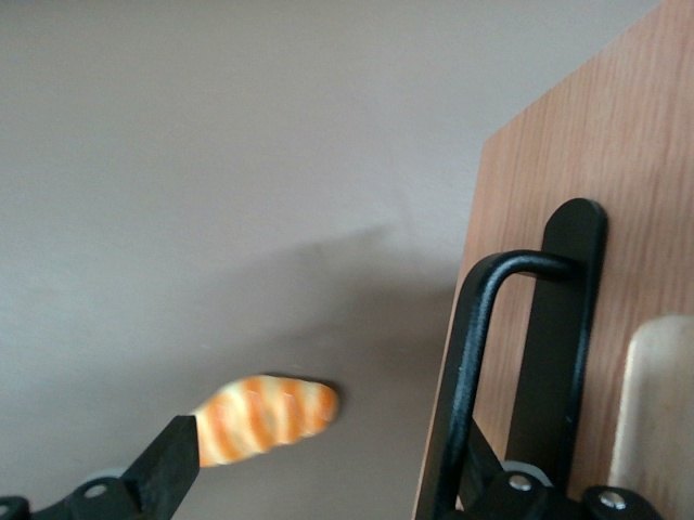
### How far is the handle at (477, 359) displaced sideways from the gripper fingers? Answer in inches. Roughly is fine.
right by 2 inches

